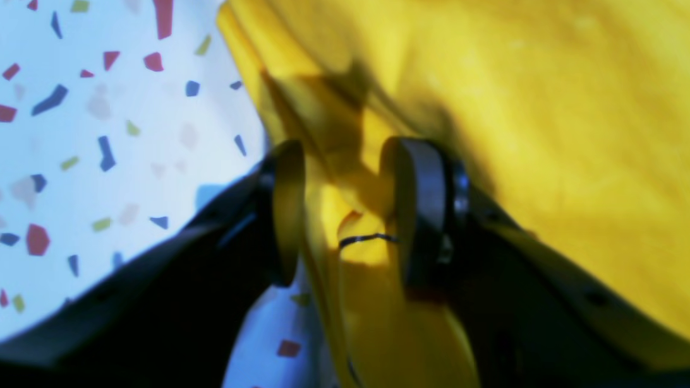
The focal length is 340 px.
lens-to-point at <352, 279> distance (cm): 11.9
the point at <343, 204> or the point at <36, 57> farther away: point at <36, 57>
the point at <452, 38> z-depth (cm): 11.9
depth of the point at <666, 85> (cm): 10.9
